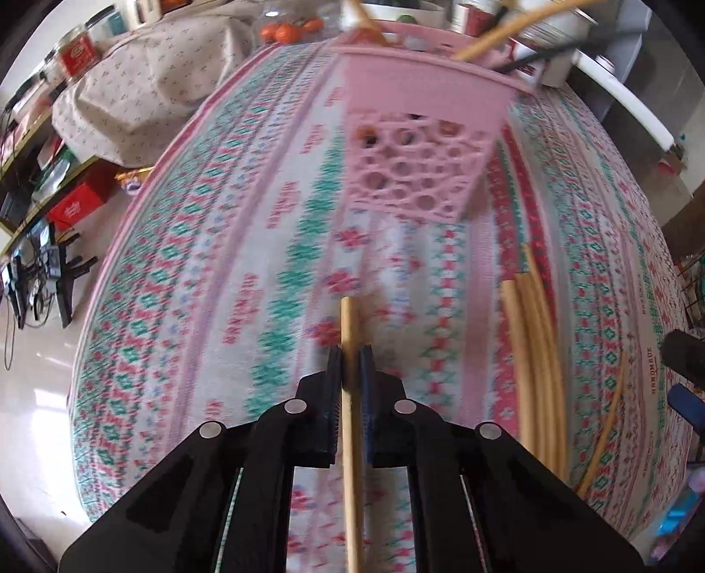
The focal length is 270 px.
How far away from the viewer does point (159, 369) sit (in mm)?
121

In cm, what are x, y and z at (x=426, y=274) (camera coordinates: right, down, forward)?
(4.1, -0.7, 14.6)

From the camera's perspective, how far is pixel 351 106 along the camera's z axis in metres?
0.097

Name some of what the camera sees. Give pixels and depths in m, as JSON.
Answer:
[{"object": "pink basket", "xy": [418, 131], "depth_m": 0.102}, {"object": "patterned table", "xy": [228, 264], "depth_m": 0.148}]

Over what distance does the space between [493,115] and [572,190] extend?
0.579 ft

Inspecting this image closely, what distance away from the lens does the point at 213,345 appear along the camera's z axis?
12.9 centimetres

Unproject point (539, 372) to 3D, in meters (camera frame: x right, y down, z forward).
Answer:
(0.100, 0.046, 0.116)

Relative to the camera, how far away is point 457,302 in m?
0.139

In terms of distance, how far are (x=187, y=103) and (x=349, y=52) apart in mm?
574

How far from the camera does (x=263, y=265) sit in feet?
0.485

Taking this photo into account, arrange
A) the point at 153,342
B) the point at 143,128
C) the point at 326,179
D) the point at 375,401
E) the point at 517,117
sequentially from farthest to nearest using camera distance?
1. the point at 143,128
2. the point at 517,117
3. the point at 326,179
4. the point at 153,342
5. the point at 375,401

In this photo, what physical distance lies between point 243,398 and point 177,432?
4.7 centimetres

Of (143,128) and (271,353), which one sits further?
(143,128)

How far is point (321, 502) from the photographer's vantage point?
9.8 centimetres

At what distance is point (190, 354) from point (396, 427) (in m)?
0.115

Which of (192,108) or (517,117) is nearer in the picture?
(517,117)

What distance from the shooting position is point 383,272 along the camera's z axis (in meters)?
0.146

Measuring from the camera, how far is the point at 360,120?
0.103m
